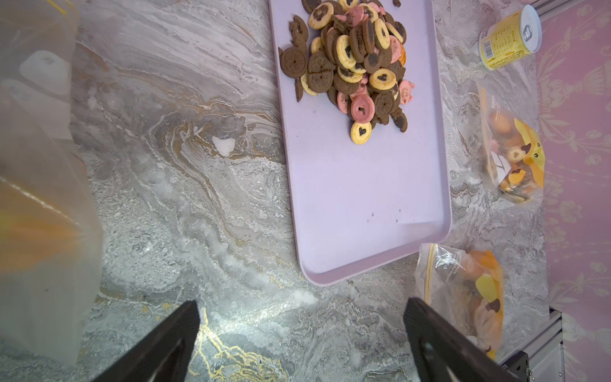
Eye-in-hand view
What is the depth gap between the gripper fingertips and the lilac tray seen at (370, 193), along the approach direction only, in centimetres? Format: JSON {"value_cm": 18.9}
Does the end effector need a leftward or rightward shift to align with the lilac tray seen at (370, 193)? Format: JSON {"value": "right"}
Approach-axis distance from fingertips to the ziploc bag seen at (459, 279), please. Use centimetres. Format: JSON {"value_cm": 14.5}
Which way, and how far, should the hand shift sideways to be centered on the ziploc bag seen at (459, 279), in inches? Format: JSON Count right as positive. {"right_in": 8.4}
